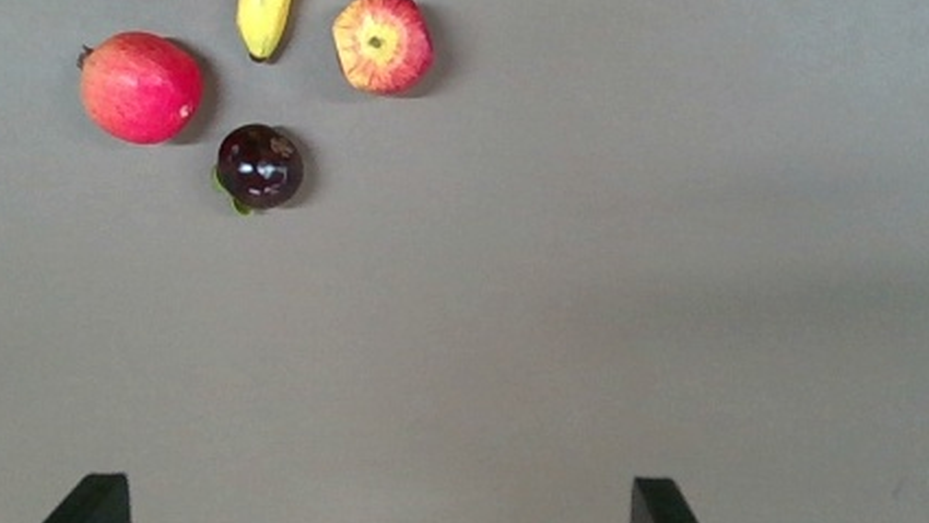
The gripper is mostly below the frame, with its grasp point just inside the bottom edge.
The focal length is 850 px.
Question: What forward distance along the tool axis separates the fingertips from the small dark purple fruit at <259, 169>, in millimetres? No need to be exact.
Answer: 423

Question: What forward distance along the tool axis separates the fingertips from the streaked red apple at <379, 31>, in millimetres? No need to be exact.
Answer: 404

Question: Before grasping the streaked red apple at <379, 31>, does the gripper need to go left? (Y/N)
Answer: Y.

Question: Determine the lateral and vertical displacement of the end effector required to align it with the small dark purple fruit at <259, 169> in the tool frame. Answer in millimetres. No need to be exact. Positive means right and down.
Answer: (-110, -46)

